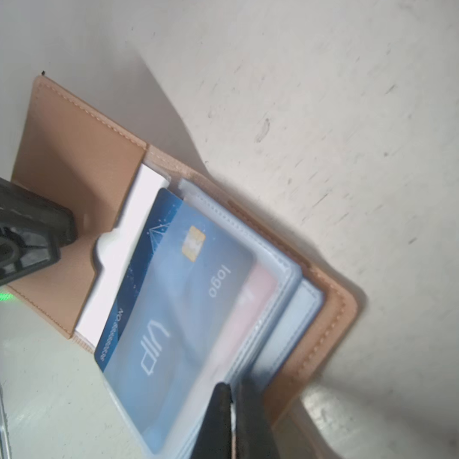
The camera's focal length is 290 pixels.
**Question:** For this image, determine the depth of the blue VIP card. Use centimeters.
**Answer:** I'd estimate 11 cm.

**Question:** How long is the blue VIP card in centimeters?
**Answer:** Around 8 cm, longest side.

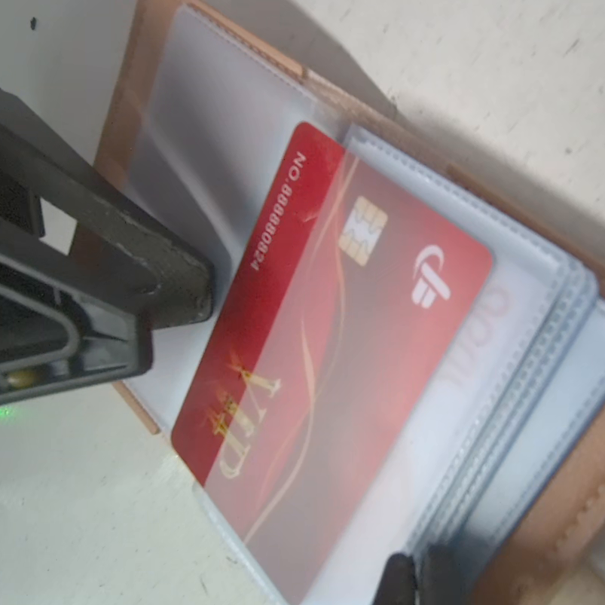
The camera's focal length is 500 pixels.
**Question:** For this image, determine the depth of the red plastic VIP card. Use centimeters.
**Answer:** I'd estimate 10 cm.

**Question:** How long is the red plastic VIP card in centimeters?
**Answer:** Around 9 cm, longest side.

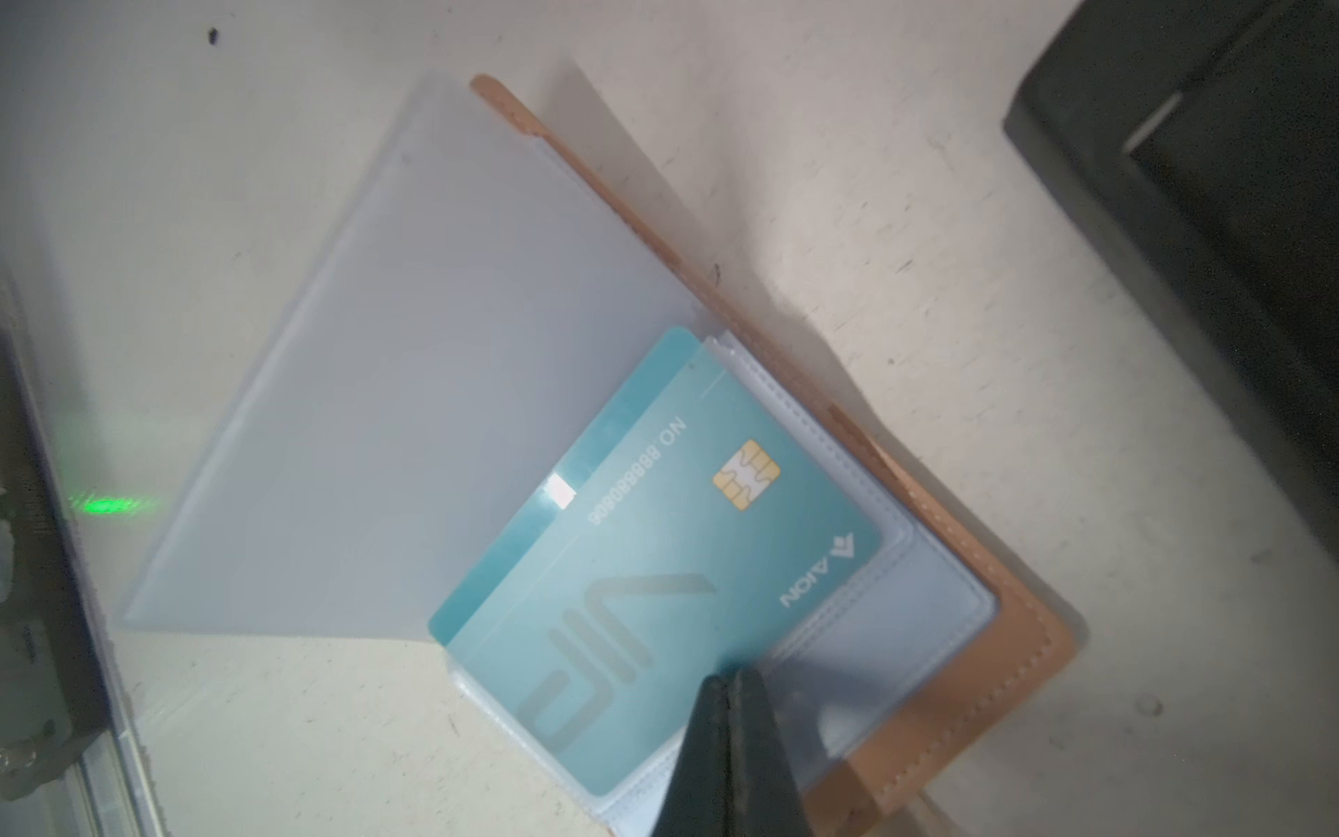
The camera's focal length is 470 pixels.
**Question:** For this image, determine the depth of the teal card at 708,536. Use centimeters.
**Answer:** I'd estimate 9 cm.

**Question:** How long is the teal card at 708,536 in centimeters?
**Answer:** Around 9 cm, longest side.

